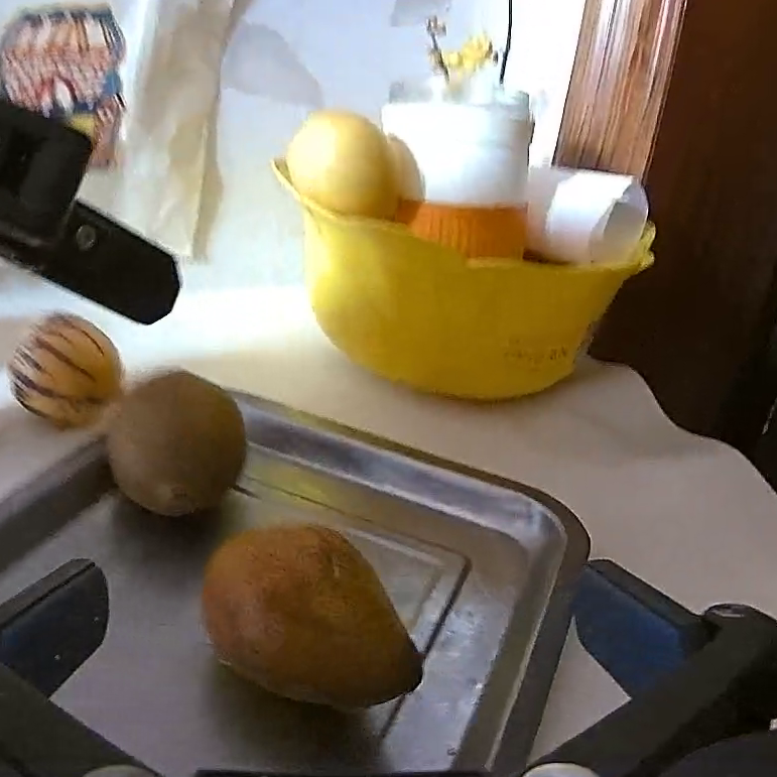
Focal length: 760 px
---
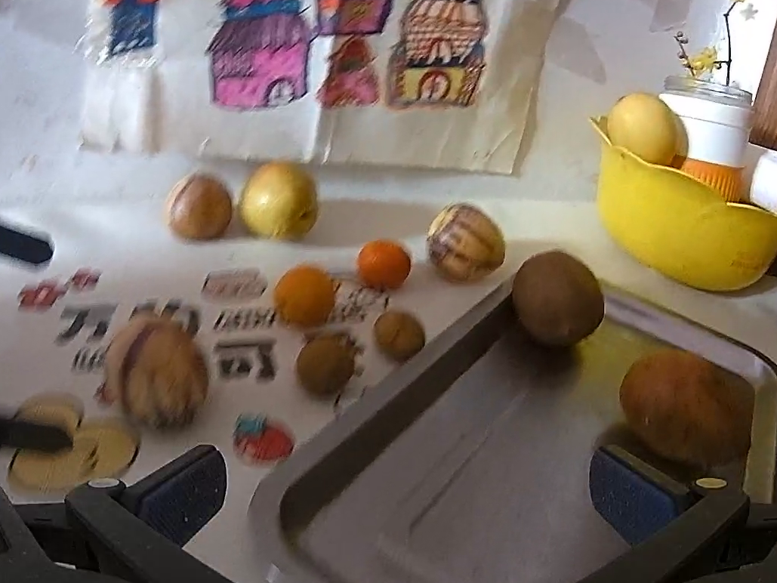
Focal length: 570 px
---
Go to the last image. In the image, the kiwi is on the right.
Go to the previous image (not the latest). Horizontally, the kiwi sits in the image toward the left.
